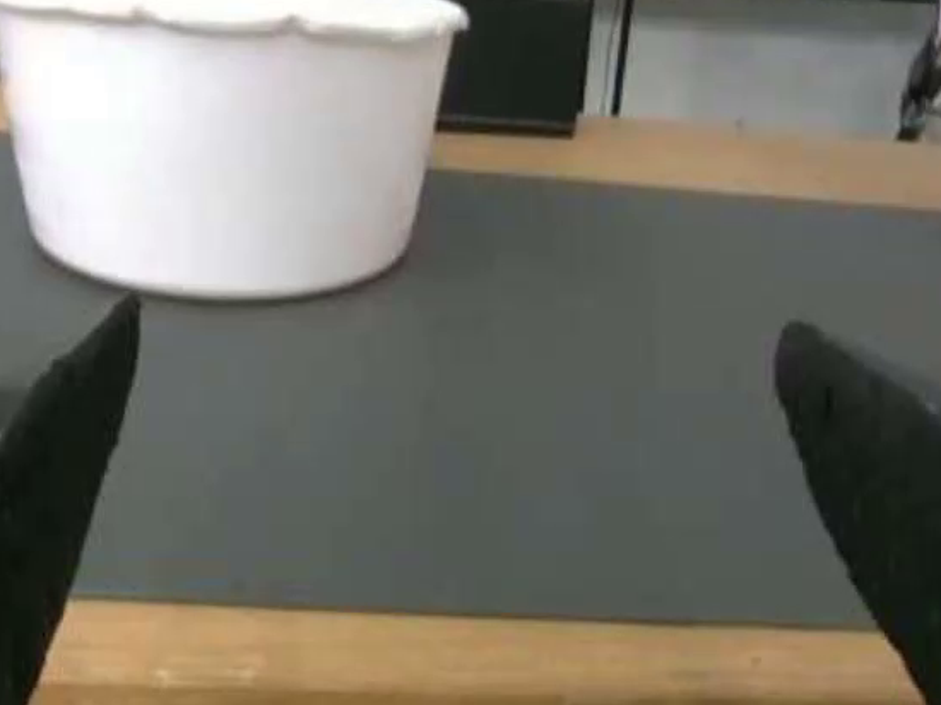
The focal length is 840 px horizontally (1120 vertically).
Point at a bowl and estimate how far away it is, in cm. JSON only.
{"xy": [221, 139], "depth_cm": 33.9}
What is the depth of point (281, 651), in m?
0.21
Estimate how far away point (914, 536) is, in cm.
9.6
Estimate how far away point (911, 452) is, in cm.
9.6
